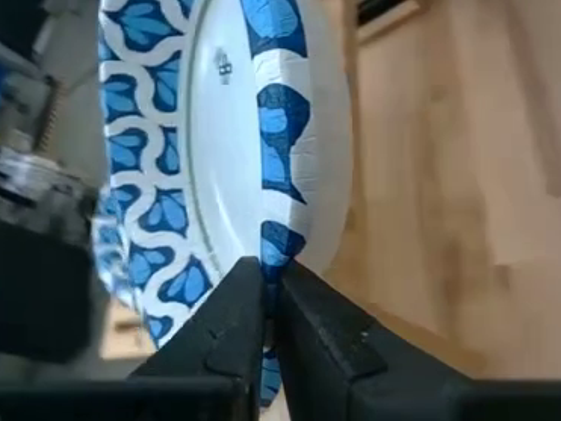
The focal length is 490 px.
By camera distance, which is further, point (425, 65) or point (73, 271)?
point (73, 271)

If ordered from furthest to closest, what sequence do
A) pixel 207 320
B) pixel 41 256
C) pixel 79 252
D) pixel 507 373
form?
1. pixel 79 252
2. pixel 41 256
3. pixel 507 373
4. pixel 207 320

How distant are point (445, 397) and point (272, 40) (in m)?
0.07

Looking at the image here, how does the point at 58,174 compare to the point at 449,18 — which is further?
the point at 58,174

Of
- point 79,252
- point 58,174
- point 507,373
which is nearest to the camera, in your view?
point 507,373

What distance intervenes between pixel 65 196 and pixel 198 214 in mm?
3477

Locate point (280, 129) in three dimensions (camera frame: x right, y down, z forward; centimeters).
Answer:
(0.0, -1.6, 9.5)

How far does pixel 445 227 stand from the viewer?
0.44 meters

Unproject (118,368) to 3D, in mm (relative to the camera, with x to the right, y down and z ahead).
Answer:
(-740, 720, 2185)

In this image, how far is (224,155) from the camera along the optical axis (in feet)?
0.59

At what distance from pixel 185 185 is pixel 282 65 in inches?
4.54

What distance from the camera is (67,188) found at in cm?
337.3

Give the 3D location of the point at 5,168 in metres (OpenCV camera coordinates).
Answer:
(-1.949, -0.292, 3.255)

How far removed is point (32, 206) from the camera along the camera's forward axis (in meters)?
3.48

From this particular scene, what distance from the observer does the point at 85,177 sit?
3.26 metres

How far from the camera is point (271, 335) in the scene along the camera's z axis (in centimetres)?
9.6

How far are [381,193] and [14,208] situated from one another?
11.687 feet

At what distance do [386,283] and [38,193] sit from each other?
11.468 ft

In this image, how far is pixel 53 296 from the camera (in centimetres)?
243.6

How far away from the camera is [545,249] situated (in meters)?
0.38

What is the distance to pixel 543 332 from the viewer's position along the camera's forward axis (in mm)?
360

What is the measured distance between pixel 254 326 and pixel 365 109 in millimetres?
499

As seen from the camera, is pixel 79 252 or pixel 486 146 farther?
pixel 79 252
